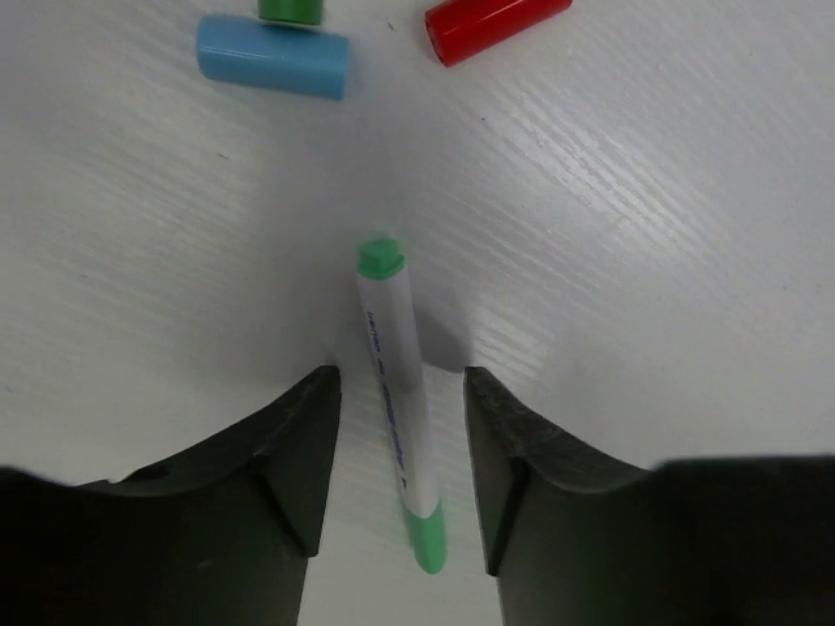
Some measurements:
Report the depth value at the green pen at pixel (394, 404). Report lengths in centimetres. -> 15.1 centimetres
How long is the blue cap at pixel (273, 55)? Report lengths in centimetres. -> 3.0 centimetres
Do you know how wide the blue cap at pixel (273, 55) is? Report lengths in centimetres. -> 1.3 centimetres
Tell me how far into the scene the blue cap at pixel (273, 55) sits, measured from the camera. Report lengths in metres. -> 0.103 metres
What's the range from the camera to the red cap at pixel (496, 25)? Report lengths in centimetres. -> 10.6 centimetres
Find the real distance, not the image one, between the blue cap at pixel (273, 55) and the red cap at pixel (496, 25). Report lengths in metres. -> 0.047 metres
